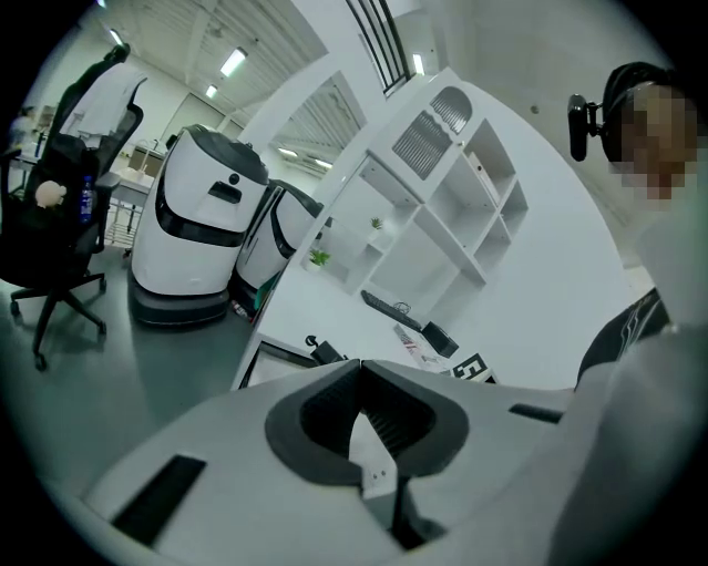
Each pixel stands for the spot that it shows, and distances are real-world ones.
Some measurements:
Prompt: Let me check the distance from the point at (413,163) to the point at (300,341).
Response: 67.7 centimeters

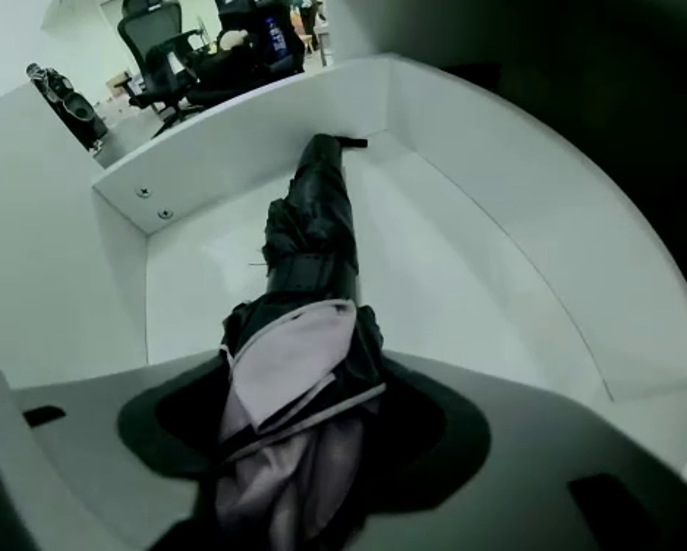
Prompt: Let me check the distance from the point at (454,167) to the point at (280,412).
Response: 20.3 centimeters

